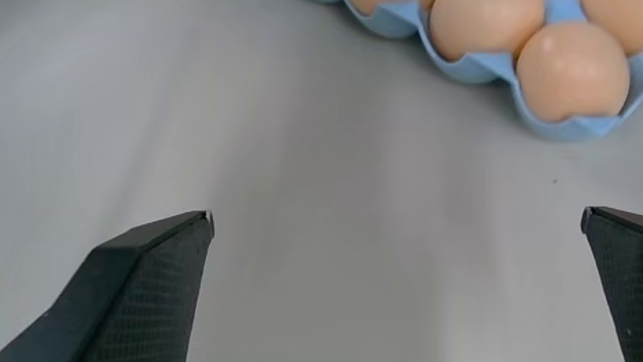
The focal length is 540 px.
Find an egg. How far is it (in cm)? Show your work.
Pixel: (487, 11)
Edges: (431, 16), (543, 3)
Size in the image = √((543 − 431)² + (16 − 3)²) = 113 px
Actual size ≈ 4.4 cm
Distance from the camera = focal length × actual size / size in the image = 540 × 4.4 / 113 = 21.0 cm
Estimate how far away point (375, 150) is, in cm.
21.9
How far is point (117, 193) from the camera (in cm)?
21.1
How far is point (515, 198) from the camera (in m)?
0.20
